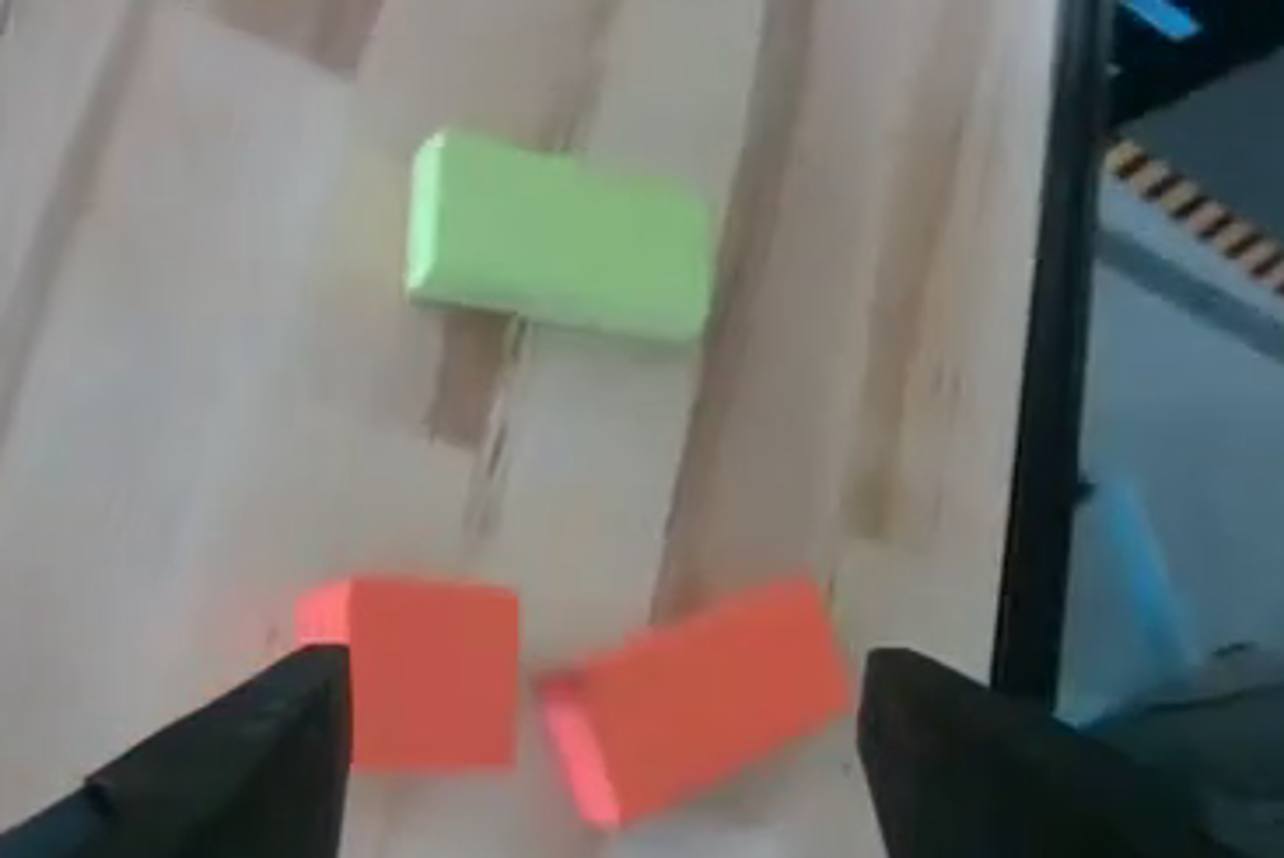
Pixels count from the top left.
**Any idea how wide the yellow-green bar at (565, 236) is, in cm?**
3.2

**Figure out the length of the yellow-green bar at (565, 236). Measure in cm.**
6.5

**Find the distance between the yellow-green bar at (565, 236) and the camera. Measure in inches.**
8.7

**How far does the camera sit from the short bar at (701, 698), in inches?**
8.4

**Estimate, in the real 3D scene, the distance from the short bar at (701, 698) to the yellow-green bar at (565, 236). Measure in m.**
0.092

